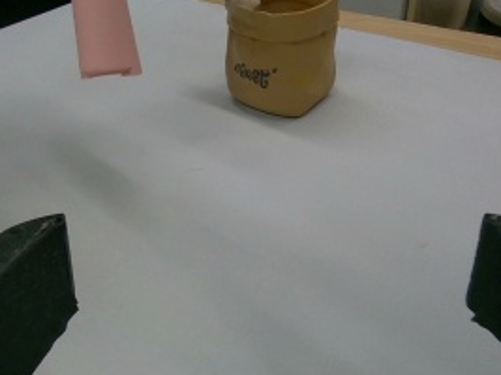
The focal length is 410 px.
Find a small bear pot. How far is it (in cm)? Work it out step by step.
Position in the image: (280, 36)
Edges: (228, 44), (333, 50)
Size in pixels = sqrt((333 - 228)^2 + (50 - 44)^2) = 105 px
Real size ≈ 7.4 cm
Distance from the camera = focal length * real size / size in pixels = 410 * 7.4 / 105 = 28.9 cm
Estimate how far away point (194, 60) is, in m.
0.40
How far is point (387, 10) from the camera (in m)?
1.35
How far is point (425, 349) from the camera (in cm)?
16.5
